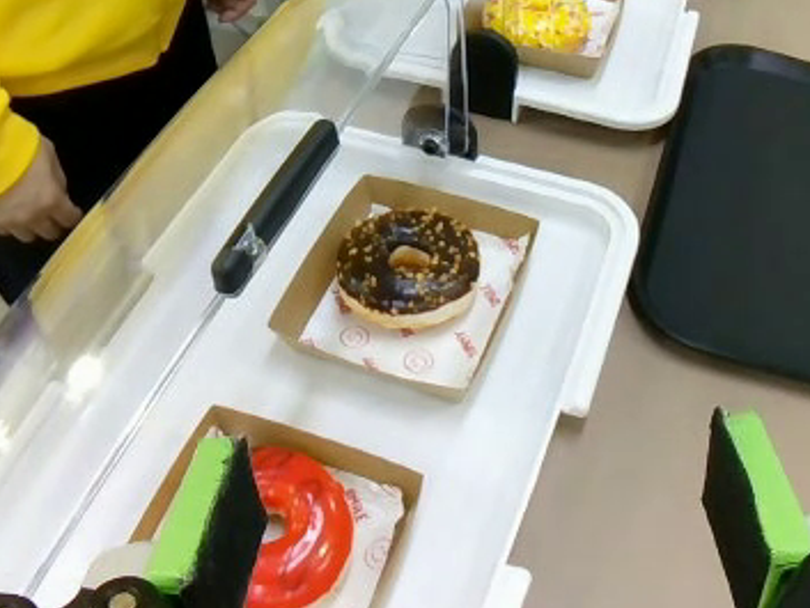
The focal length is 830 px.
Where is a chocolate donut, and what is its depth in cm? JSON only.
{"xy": [405, 262], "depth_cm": 52.9}
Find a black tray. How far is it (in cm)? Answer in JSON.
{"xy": [808, 255], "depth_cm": 55.9}
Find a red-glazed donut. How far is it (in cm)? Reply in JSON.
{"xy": [297, 565], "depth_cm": 38.4}
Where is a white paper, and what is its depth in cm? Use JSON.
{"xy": [441, 359], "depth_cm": 50.4}
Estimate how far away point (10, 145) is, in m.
0.604
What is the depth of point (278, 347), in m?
0.515
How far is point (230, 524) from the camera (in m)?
0.121
